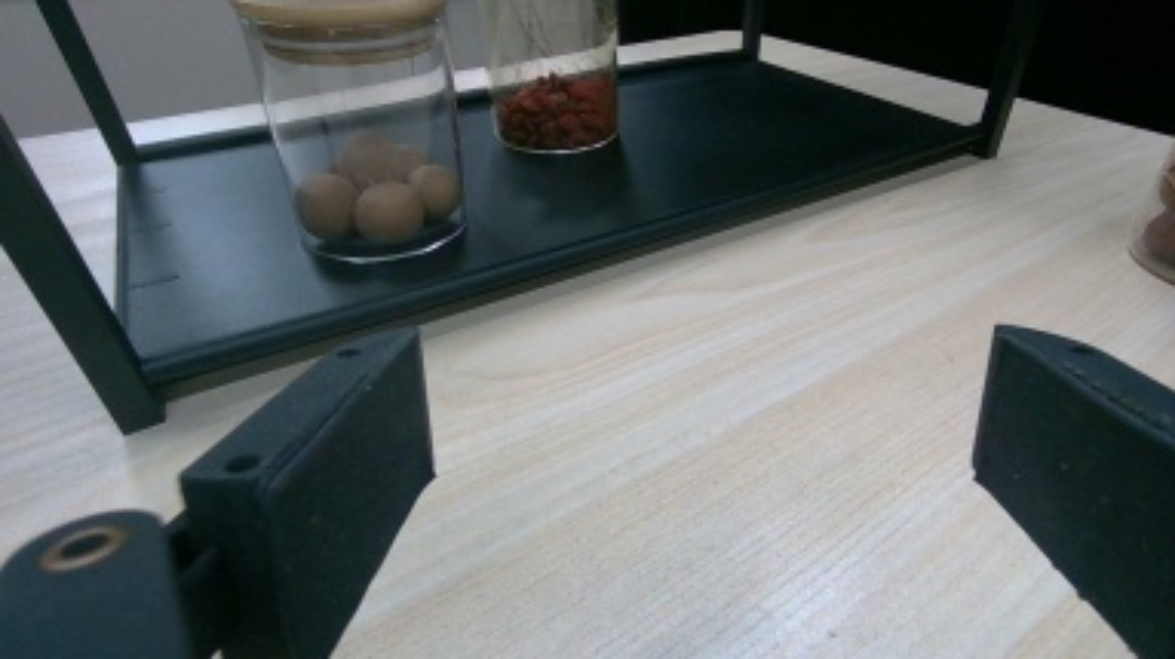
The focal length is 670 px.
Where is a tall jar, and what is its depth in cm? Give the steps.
Position in the image: (342, 26)
Opposite edges: (272, 123), (456, 108)
Size in pixels = sqrt((456 - 272)^2 + (123 - 108)^2) = 185 px
Actual size ≈ 5.9 cm
Depth = focal length * actual size / size in pixels = 670 * 5.9 / 185 = 21.4 cm
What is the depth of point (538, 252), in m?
0.236
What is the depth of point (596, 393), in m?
0.196
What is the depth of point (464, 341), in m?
0.216
